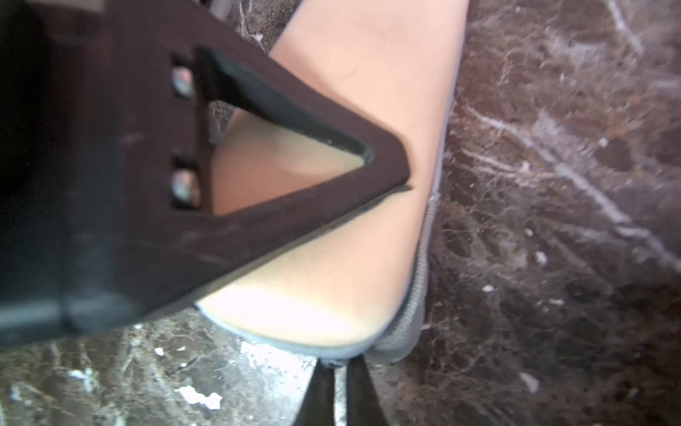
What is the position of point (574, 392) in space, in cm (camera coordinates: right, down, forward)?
(10.6, 7.2, 10.7)

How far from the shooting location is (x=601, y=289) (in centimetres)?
11.2

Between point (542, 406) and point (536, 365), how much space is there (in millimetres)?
16

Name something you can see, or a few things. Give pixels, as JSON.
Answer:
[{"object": "zip", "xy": [418, 291]}]

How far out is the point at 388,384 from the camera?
0.12m

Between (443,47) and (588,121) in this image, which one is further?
(588,121)

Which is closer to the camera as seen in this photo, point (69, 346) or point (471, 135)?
point (471, 135)

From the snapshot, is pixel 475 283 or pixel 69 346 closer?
pixel 475 283

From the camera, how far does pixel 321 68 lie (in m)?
0.09

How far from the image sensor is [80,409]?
6.61 inches

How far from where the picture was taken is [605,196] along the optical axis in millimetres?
119

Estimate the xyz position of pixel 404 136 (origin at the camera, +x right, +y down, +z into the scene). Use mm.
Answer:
(24, -27, 85)

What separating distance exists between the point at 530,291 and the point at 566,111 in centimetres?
9.4

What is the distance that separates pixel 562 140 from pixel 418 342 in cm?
12.7

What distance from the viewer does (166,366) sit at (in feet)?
0.52

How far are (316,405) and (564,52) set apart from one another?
20.7 cm

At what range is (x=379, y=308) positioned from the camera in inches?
2.67

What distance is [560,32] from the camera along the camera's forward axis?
0.14m
